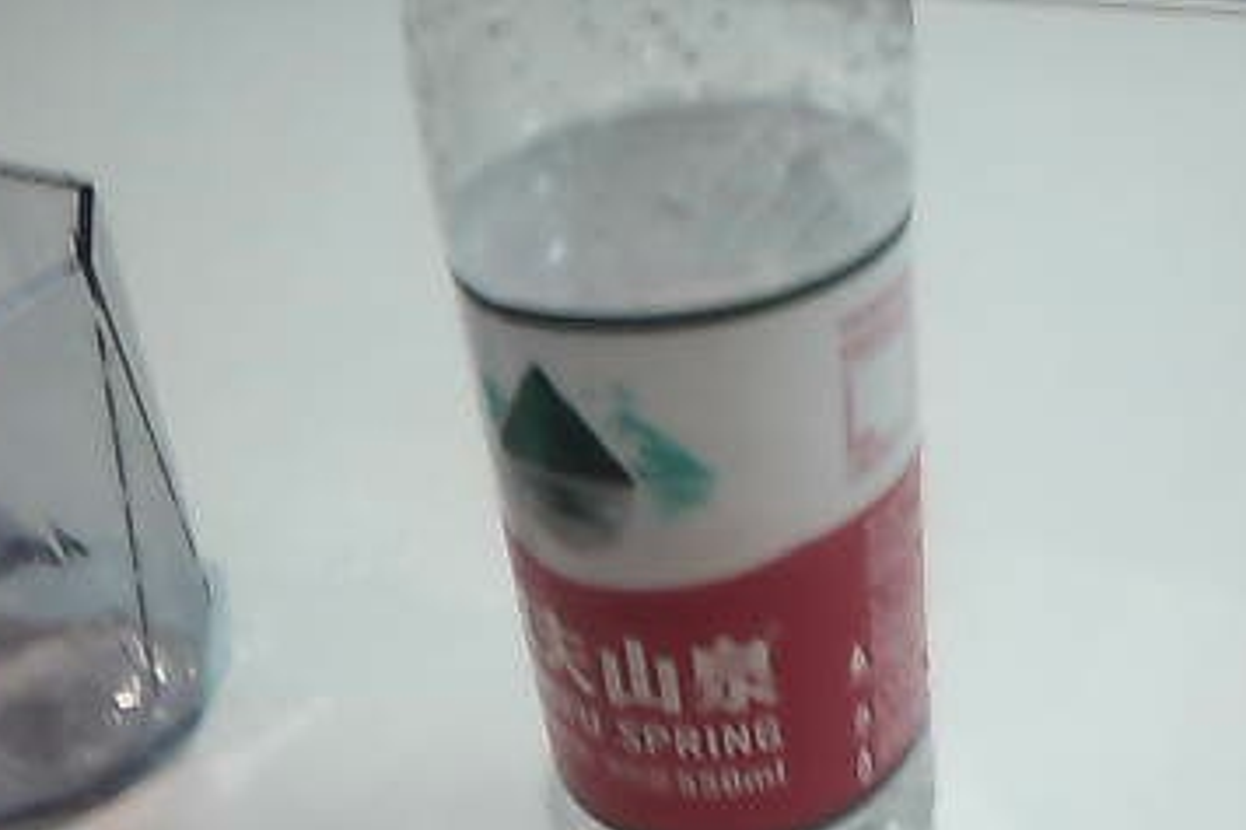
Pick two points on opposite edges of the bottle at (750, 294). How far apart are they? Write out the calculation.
Actual size ≈ 5.6 cm
Opposite edges: (464, 303), (909, 290)
Size in the image = √((909 - 464)² + (303 - 290)²) = 445 px
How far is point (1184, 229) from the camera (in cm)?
45.9
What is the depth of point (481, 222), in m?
0.189
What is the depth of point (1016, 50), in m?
0.580
